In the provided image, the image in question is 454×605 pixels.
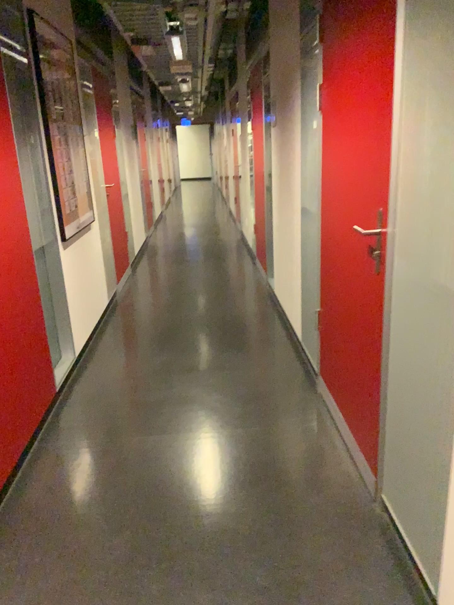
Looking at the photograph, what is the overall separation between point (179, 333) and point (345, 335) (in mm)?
1889

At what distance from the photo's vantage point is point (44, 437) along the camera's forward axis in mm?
2553

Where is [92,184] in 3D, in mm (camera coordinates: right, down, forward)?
(-1099, -917, 4121)

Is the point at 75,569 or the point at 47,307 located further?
the point at 47,307

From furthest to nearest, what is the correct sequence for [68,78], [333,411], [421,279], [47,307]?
[68,78] → [47,307] → [333,411] → [421,279]

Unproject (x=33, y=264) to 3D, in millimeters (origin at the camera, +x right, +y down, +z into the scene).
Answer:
(-1090, -176, 2834)

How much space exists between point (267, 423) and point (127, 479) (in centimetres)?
77

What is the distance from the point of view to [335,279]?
2350mm

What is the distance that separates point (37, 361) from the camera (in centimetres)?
249

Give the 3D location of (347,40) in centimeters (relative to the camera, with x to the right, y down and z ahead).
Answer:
(46, -98, 192)

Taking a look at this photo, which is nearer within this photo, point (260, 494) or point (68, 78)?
point (260, 494)

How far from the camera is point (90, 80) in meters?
4.34

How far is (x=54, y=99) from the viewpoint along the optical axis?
10.1 feet

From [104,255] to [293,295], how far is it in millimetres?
1794

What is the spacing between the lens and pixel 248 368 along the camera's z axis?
321 cm

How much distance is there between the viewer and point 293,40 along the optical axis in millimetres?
3203

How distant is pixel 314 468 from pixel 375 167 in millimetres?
1292

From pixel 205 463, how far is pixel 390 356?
3.40 feet

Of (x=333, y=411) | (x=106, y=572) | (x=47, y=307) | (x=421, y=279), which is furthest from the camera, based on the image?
(x=47, y=307)

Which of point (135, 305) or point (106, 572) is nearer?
point (106, 572)

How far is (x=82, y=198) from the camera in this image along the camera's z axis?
380 centimetres

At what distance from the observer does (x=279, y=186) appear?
13.3 ft

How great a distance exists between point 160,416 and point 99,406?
1.29 ft
